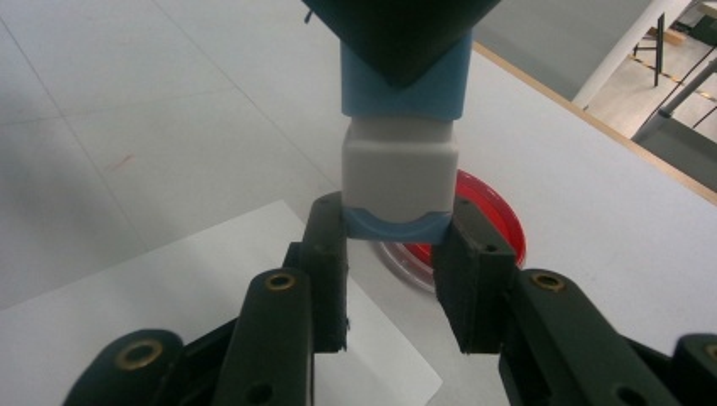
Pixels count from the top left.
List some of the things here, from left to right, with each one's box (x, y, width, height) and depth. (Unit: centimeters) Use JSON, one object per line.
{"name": "white paper sheet", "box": [0, 201, 441, 205], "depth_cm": 13.4}
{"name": "red bowl", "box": [382, 171, 144, 118], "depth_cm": 16.6}

